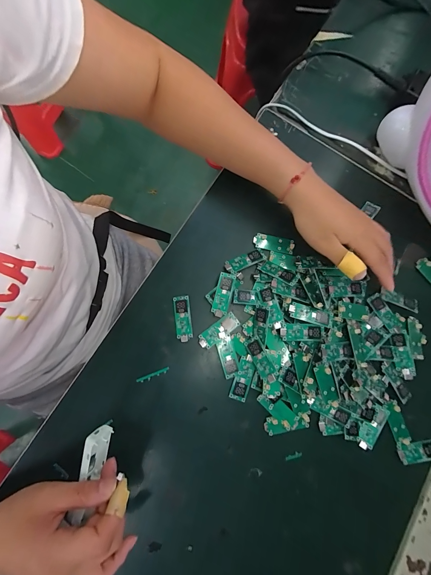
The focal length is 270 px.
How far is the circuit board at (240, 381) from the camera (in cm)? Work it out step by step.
Edge pixels: (249, 355), (236, 400)
Actual size ≈ 5.2 cm
Size in the image = sqrt((249 - 236)^2 + (400 - 355)^2) = 47 px
Depth = focal length * actual size / size in the image = 270 * 5.2 / 47 = 29.9 cm
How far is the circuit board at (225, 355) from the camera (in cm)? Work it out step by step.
Edge pixels: (220, 338), (232, 378)
Actual size ≈ 4.7 cm
Size in the image = sqrt((232 - 220)^2 + (378 - 338)^2) = 42 px
Depth = focal length * actual size / size in the image = 270 * 4.7 / 42 = 30.2 cm
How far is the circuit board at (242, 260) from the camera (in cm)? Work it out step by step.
Edge pixels: (225, 270), (263, 254)
Actual size ≈ 5.1 cm
Size in the image = sqrt((263 - 225)^2 + (270 - 254)^2) = 41 px
Depth = focal length * actual size / size in the image = 270 * 5.1 / 41 = 33.6 cm
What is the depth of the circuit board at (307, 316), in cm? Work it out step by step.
Edge pixels: (288, 309), (331, 321)
Actual size ≈ 5.1 cm
Size in the image = sqrt((331 - 288)^2 + (321 - 309)^2) = 45 px
Depth = focal length * actual size / size in the image = 270 * 5.1 / 45 = 30.6 cm
